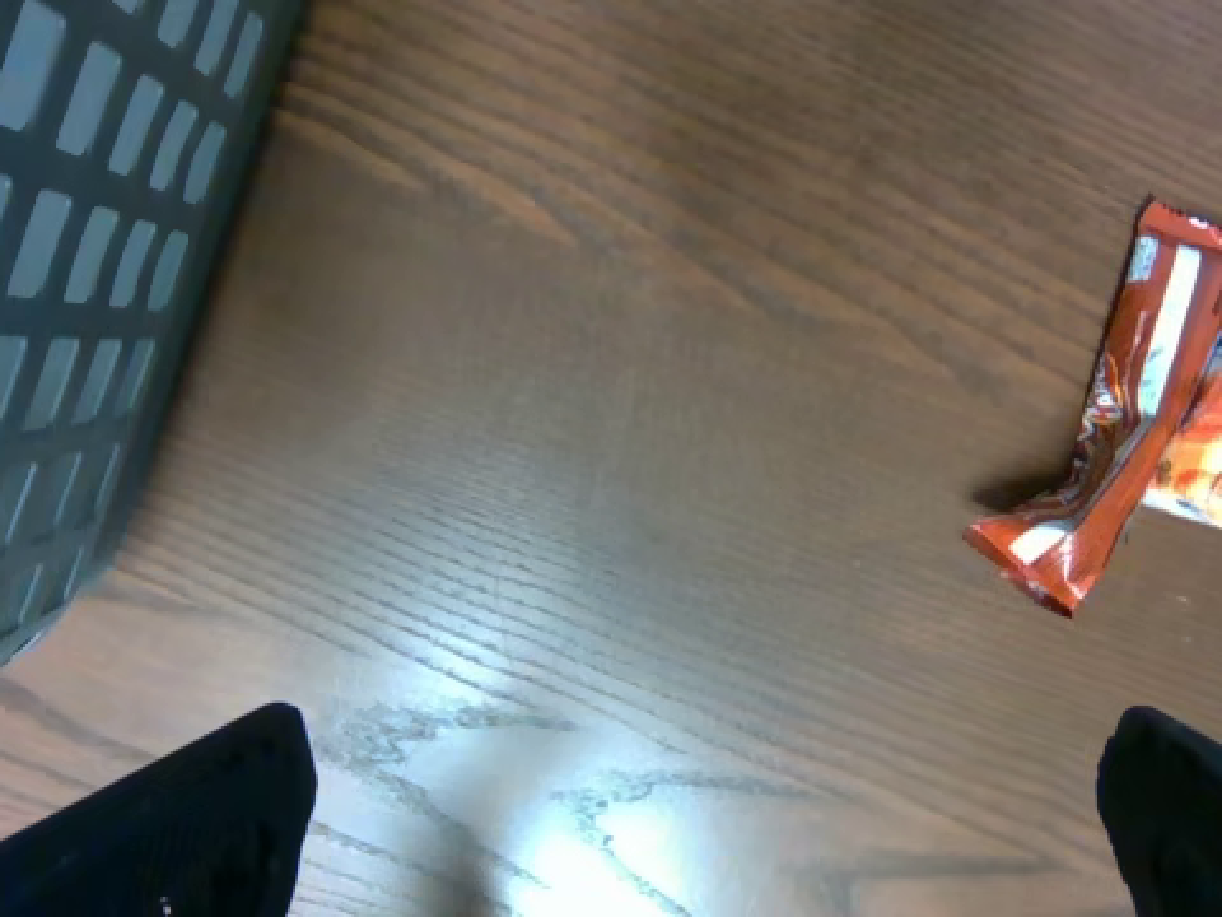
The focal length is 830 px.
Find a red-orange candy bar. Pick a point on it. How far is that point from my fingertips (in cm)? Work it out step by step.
Where the fingertips would meet: pixel (694, 753), depth: about 9.5 cm
Red-orange candy bar: pixel (1045, 543), depth: about 31.3 cm
Ahead = object depth - fingertip depth = 31.3 - 9.5 = 21.8 cm
Right of the fingertips: about 13.0 cm
Down from the fingertips: about -0.2 cm
Total distance = sqrt(ahead^2 + right^2 + down^2) = sqrt(21.8^2 + 13.0^2 + (-0.2)^2) = 25.4 cm
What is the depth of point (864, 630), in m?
0.346
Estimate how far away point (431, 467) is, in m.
0.327
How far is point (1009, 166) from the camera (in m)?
0.334
